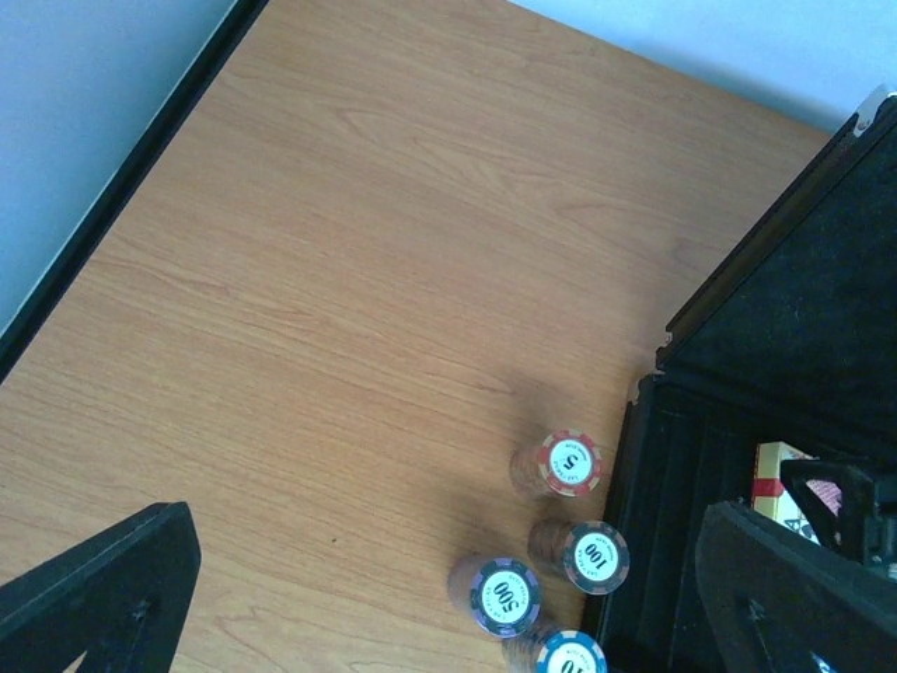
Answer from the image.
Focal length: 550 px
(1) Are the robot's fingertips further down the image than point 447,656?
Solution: No.
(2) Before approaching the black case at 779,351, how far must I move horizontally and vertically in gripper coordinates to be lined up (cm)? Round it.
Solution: The gripper should go 22 cm to the right and 9 cm down.
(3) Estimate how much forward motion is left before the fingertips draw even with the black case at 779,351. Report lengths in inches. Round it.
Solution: 10 in along the approach axis.
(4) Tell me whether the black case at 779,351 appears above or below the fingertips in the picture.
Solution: The black case at 779,351 appears above the fingertips in the picture.
